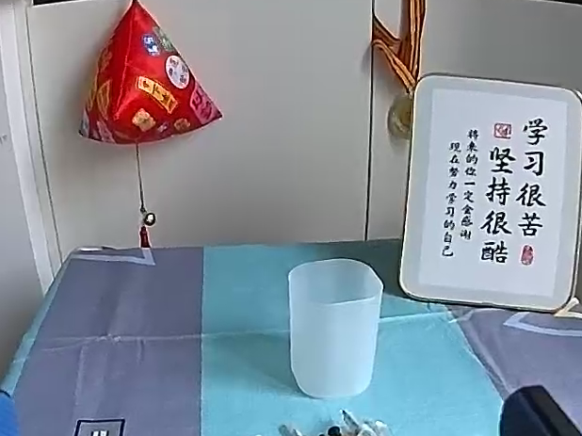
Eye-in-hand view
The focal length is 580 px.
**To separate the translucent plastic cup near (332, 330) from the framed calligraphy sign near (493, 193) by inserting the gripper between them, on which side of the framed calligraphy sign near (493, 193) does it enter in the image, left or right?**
left

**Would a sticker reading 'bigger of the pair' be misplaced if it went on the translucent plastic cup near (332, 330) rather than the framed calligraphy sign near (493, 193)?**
yes

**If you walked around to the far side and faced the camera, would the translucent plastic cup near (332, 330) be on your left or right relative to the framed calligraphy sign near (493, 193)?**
right

